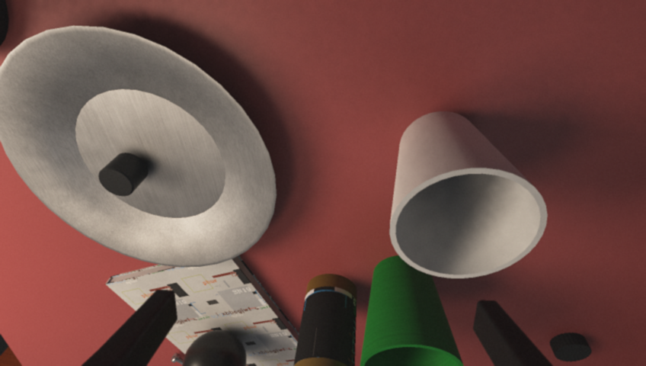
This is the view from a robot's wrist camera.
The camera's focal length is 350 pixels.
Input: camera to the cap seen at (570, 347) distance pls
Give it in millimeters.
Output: 345
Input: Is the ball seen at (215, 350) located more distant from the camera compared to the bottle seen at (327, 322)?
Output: Yes.
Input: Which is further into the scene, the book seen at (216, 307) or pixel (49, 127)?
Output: book seen at (216, 307)
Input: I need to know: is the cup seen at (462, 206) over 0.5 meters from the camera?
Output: No.
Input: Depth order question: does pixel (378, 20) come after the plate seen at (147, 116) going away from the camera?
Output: No.
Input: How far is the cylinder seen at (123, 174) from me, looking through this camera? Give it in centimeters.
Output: 25.5
